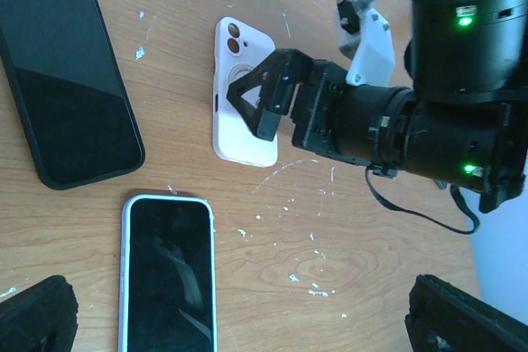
From the camera's view, to catch the white-edged phone located at (x=169, y=289) before it topples sideways into the black rectangular phone located at (x=61, y=77), put the support on its right or left side? -> left
To slide the black rectangular phone located at (x=61, y=77) toward the centre of the photo, which side of it should you push on, left or right? -> left
Turned upside down by a half turn, would the image show the white-edged phone located at (x=169, y=289) in its right half? -> yes
